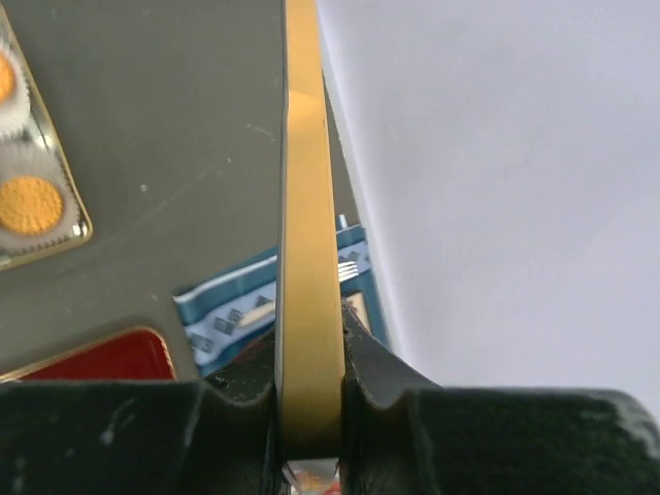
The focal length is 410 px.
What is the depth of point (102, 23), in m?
0.391
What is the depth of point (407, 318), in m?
0.677
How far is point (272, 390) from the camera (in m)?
0.071
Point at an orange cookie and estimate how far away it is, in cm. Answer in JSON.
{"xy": [31, 201], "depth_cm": 33.7}
